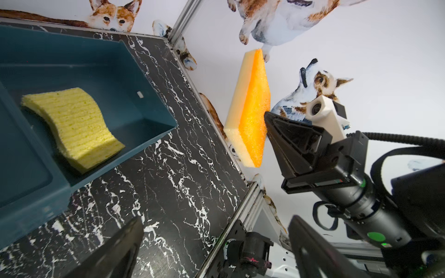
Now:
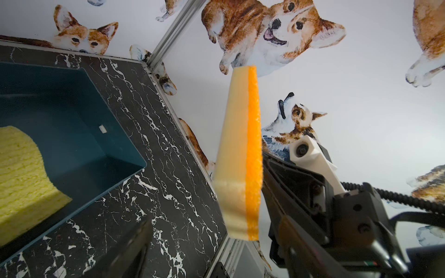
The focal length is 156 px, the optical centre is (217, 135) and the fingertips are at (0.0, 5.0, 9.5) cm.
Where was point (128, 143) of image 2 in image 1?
[162, 106]
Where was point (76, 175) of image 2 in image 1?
[124, 131]
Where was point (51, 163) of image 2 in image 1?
[106, 120]
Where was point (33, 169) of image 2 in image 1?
[97, 121]
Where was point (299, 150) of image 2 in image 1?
[314, 109]
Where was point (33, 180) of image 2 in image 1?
[98, 129]
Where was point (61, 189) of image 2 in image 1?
[117, 138]
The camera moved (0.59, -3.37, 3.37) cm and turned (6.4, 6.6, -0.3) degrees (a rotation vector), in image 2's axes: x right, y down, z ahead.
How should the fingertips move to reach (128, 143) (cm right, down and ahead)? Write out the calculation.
Match in image 1: (162, 106)
Lens distortion: small, but non-square pixels can throw off triangulation
Estimated depth ≈ 26.2 cm
Right of the camera ≈ -14.9 cm
Down from the camera ≈ 1.2 cm
From the fingertips = (right, down, depth) − fingertips = (-14.9, 1.2, 26.2) − (0.0, 5.0, 9.5) = (-14.9, -3.8, 16.7) cm
If I closed now, would that point be between the fingertips? no
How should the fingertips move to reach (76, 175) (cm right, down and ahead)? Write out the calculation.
Match in image 1: (124, 131)
Lens distortion: small, but non-square pixels can throw off triangulation
Estimated depth ≈ 23.4 cm
Right of the camera ≈ -21.2 cm
Down from the camera ≈ 5.7 cm
From the fingertips = (right, down, depth) − fingertips = (-21.2, 5.7, 23.4) − (0.0, 5.0, 9.5) = (-21.2, 0.7, 13.9) cm
If I closed now, would that point be between the fingertips? no
